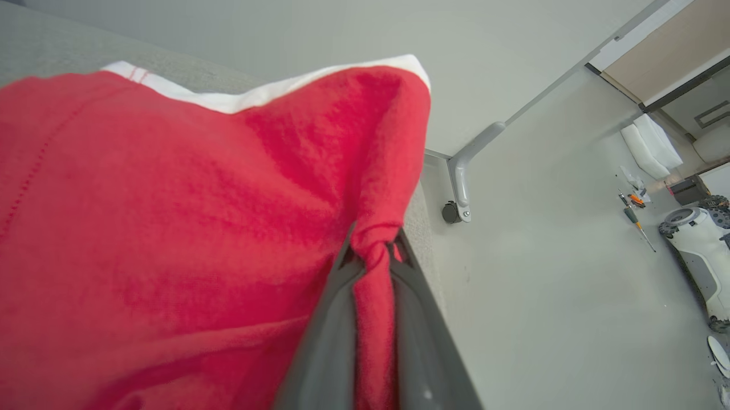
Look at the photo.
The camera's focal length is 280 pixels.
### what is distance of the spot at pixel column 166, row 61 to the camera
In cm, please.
22.4 cm, roughly.

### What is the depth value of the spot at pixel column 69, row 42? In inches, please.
It's 7.3 in away.

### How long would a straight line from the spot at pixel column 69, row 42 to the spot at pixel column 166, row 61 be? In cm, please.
approx 6.1 cm

